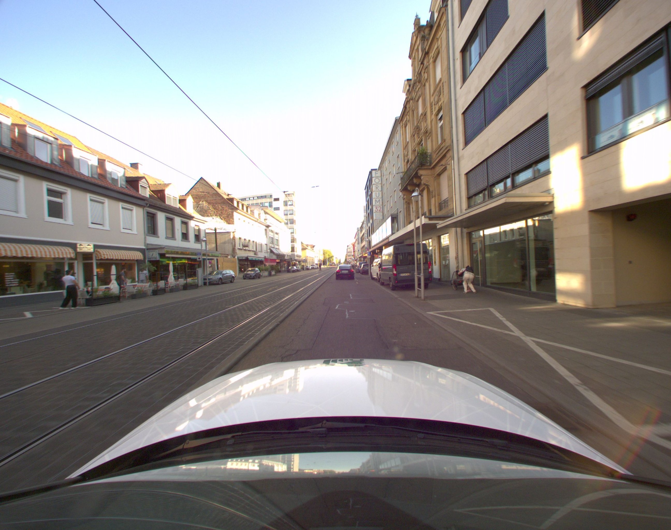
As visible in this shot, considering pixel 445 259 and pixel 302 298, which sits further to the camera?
pixel 445 259

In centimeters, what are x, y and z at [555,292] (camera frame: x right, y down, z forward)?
(669, 89, 778)

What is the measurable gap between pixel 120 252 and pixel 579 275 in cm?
2539

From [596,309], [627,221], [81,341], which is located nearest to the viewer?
[81,341]

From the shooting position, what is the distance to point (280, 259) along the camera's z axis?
62.5m

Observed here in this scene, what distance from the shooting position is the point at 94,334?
5899 mm

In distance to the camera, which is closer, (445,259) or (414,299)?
(414,299)

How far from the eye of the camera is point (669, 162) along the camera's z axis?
4.99m

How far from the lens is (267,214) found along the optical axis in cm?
6073

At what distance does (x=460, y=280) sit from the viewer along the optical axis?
11.8 meters

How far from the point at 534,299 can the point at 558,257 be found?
5.23ft

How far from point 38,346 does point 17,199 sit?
46.4 ft

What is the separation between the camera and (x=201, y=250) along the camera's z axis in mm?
26114

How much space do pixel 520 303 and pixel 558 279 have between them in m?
1.29

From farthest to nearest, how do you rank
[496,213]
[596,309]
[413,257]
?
[413,257] > [496,213] > [596,309]

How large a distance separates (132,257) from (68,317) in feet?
38.3

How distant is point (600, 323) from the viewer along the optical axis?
5191 millimetres

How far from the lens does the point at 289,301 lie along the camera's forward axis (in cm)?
975

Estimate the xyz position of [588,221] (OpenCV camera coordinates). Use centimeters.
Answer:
(667, -110, 675)

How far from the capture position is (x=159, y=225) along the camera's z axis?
2286cm

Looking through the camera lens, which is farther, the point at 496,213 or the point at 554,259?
the point at 496,213

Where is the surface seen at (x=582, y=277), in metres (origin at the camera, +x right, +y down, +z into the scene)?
(6.67, 0.36, 6.91)

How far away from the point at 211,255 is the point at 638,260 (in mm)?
30957
